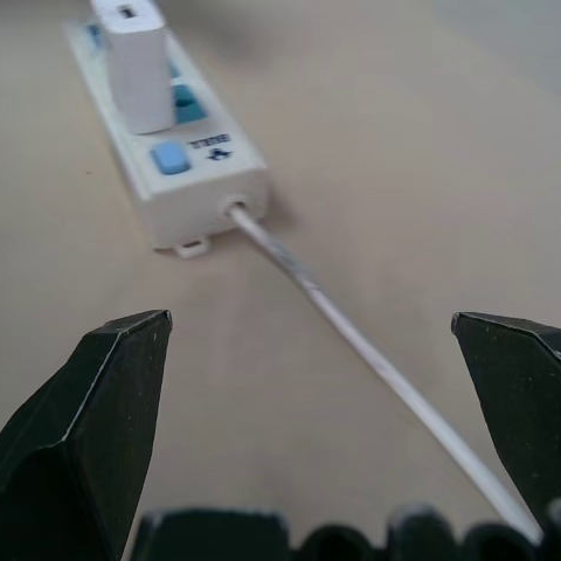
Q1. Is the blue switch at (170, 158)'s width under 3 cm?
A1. yes

